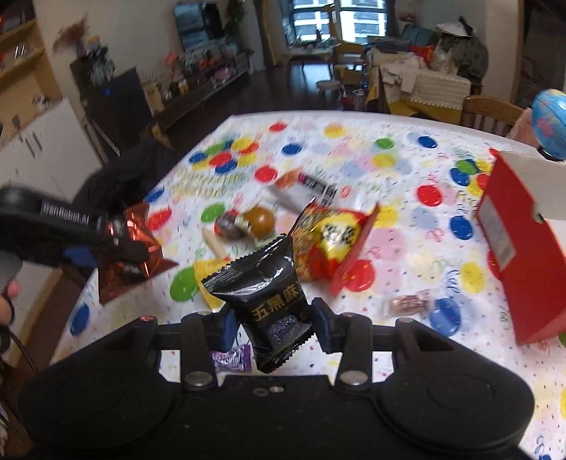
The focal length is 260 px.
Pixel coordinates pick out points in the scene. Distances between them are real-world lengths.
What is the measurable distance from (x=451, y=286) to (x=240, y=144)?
0.46m

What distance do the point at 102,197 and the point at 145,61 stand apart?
2.63 metres

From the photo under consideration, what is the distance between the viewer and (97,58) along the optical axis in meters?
1.44

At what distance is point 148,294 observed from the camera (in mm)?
300

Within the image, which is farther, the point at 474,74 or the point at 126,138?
the point at 126,138

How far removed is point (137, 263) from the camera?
0.20 meters

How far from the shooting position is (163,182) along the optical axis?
46.7 centimetres

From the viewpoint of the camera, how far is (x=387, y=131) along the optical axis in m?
0.48

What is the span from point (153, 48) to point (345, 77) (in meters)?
2.22

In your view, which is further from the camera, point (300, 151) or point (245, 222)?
point (300, 151)

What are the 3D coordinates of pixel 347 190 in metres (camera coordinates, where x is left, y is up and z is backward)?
(-0.085, 0.063, -0.314)

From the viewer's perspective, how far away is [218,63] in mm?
2965

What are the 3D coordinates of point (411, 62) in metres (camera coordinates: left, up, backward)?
(-1.046, 1.402, -1.516)

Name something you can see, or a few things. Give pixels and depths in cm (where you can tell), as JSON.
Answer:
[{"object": "red box", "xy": [520, 248]}, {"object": "black snack packet", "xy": [269, 301], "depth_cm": 11.9}, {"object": "loose orange-yellow bag", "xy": [329, 244], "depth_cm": 23.8}]

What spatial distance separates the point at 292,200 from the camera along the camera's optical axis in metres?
0.34

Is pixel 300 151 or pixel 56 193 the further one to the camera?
pixel 56 193

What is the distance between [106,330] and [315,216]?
0.29 m

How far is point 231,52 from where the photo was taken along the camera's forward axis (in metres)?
3.22
